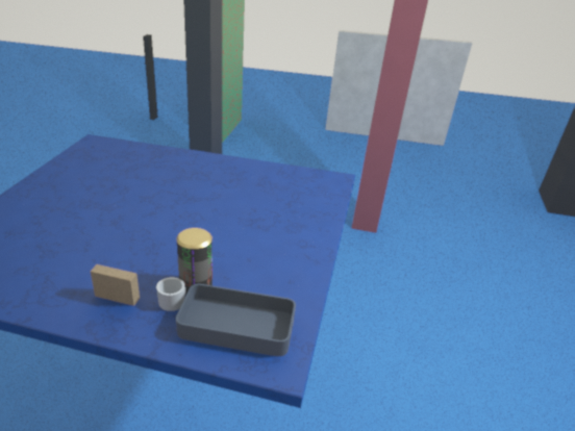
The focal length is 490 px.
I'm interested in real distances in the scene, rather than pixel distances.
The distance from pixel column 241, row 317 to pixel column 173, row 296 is 131mm.
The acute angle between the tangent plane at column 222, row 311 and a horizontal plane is 0 deg.
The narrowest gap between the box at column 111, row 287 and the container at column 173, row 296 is 38mm.
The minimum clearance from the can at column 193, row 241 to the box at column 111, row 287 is 80mm.
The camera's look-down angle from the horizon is 31 deg.
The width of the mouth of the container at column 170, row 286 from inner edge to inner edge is 44mm.
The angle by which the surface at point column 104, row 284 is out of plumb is 0 deg.
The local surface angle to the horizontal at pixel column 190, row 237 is 0 deg.
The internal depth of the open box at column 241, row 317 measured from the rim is 33mm.
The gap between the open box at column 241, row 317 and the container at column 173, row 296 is 9mm.
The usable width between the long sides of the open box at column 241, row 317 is 107mm.
